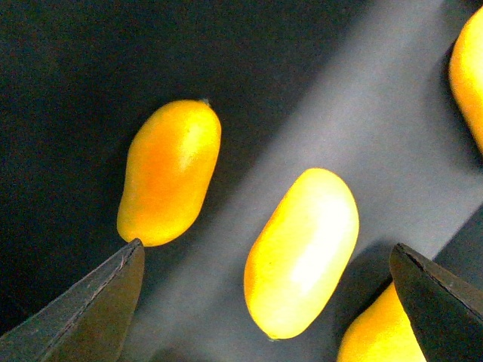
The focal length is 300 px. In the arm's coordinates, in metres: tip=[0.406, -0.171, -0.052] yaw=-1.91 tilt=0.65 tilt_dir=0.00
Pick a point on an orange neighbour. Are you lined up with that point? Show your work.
Orange neighbour: pixel (170, 173)
Going straight down, the gripper lands at: (289, 232)
Offset right in the image ≈ -0.079 m
Offset up in the image ≈ 0.038 m
Image right, in the arm's axes = (cos(yaw), sin(yaw)) = (cos(-1.91), sin(-1.91)) = (-0.333, -0.943)
Image up, in the arm's axes = (-sin(yaw), cos(yaw)) = (0.943, -0.333)
Move = offset right × image right + offset up × image up = -0.079 × (-0.333, -0.943) + 0.038 × (0.943, -0.333) = (0.062, 0.062) m
Target = tip + move = (0.406, -0.171) + (0.062, 0.062) = (0.468, -0.109) m
Distance to move = √(0.062² + 0.062²) = 0.088 m
Lined up (within 0.02 m)? 0.088 ≥ 0.02, so no
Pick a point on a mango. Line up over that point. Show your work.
Mango: pixel (301, 253)
Going straight down, the gripper lands at: (289, 232)
Offset right in the image ≈ 0.008 m
Offset up in the image ≈ -0.013 m
Image right, in the arm's axes = (cos(yaw), sin(yaw)) = (cos(-1.91), sin(-1.91)) = (-0.333, -0.943)
Image up, in the arm's axes = (-sin(yaw), cos(yaw)) = (0.943, -0.333)
Move = offset right × image right + offset up × image up = 0.008 × (-0.333, -0.943) + (-0.013) × (0.943, -0.333) = (-0.015, -0.003) m
Target = tip + move = (0.406, -0.171) + (-0.015, -0.003) = (0.391, -0.174) m
Distance to move = √((-0.015)² + (-0.003)²) = 0.015 m
Lined up already (within 0.02 m)? 0.015 < 0.02, so yes
